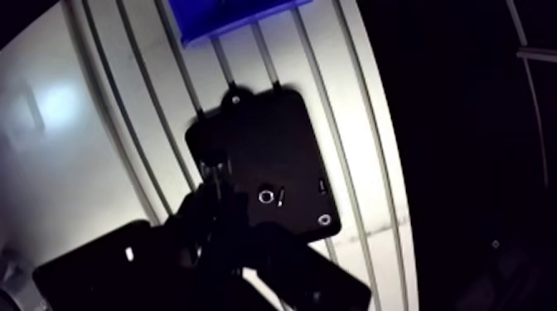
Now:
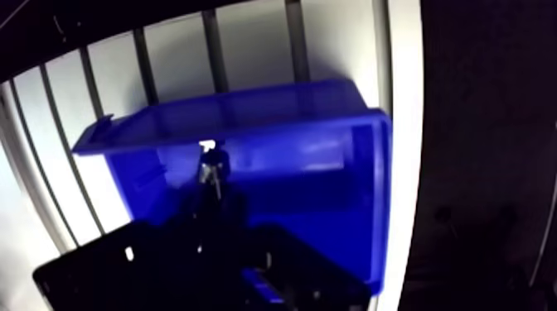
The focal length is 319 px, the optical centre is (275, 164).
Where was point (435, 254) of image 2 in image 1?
[445, 206]
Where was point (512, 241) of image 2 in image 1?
[514, 176]
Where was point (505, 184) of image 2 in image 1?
[487, 120]
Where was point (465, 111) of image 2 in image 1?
[428, 61]
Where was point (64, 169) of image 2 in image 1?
[120, 37]
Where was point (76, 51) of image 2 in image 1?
out of view
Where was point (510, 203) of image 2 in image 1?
[500, 139]
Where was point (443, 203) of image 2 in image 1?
[435, 151]
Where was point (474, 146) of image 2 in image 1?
[447, 91]
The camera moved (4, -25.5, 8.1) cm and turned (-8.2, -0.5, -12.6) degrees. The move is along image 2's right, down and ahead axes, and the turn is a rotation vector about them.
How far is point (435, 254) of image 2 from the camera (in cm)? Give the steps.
Match in image 1: (445, 206)
Lens distortion: too large to triangulate
Estimated depth ≈ 138.4 cm
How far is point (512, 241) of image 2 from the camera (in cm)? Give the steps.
Match in image 1: (514, 176)
Lens distortion: too large to triangulate
Estimated depth ≈ 131.9 cm
